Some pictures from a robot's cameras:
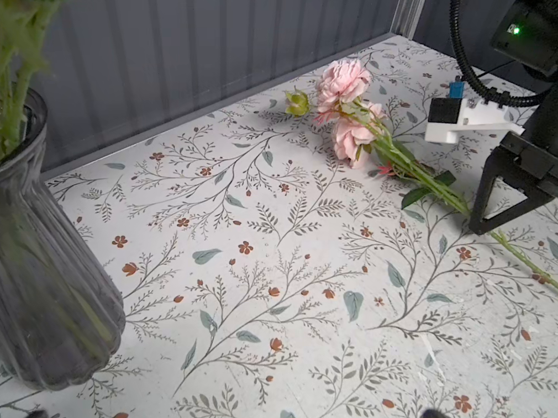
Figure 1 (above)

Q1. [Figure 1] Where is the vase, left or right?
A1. Left.

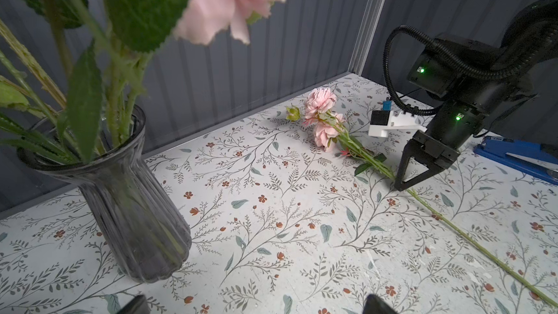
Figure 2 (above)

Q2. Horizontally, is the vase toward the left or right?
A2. Left.

